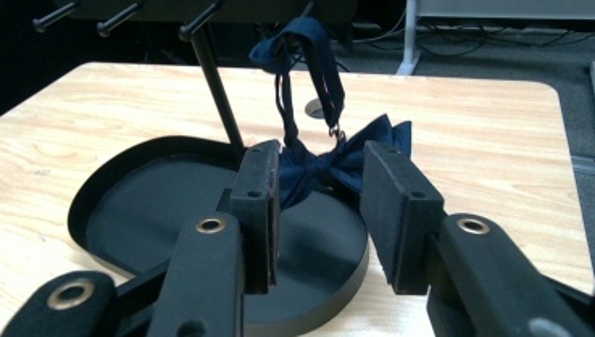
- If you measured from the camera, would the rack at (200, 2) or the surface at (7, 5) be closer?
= rack at (200, 2)
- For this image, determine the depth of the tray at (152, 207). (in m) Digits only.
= 0.357
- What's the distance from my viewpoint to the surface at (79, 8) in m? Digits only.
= 0.272
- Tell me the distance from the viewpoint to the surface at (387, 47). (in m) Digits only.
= 1.784
